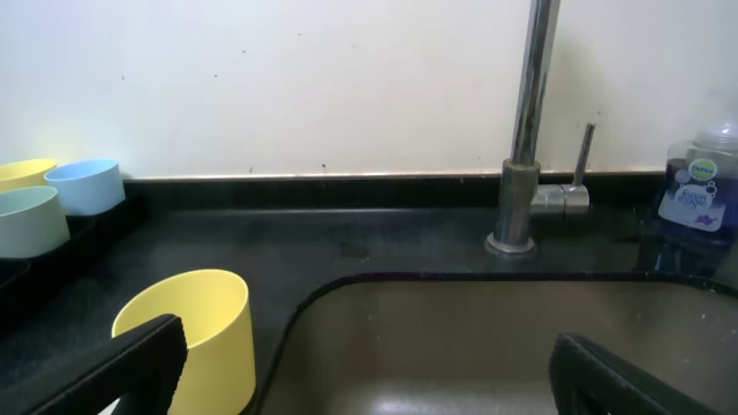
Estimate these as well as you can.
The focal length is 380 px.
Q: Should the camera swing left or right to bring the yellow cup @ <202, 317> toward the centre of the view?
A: Left.
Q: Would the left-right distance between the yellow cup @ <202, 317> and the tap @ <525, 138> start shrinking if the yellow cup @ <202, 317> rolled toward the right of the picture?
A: Yes.
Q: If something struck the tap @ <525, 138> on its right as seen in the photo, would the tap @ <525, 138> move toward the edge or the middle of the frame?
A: The middle.
